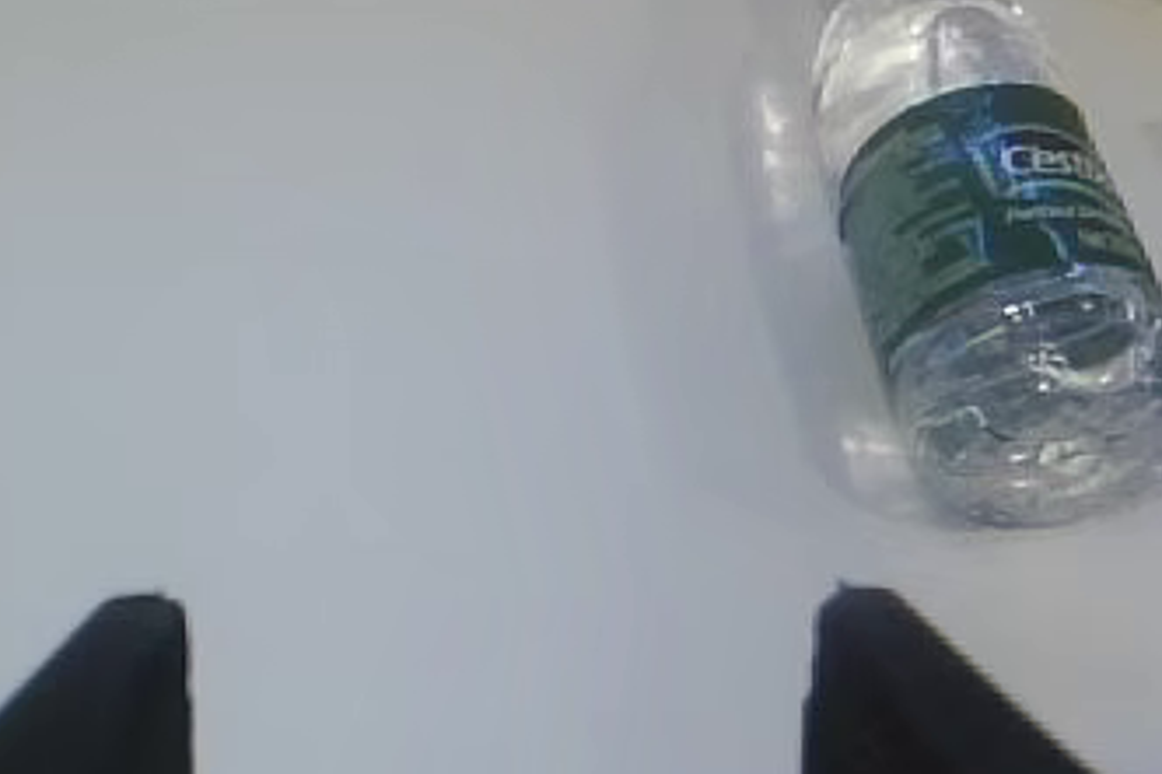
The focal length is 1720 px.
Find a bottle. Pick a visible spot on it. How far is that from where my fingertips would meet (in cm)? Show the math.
Where the fingertips would meet: pixel (495, 715), depth ≈ 12.0 cm
Bottle: pixel (1034, 351), depth ≈ 34.9 cm
Forward = object depth - fingertip depth = 34.9 - 12.0 = 22.9 cm
Right of the fingertips ≈ 11.3 cm
Down from the fingertips ≈ -1.3 cm
Straight-line distance = √(forward² + right² + down²) = √(22.9² + 11.3² + (-1.3)²) = 25.6 cm
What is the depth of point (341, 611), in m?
0.374
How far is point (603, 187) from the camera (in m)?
0.449
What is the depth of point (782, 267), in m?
0.431
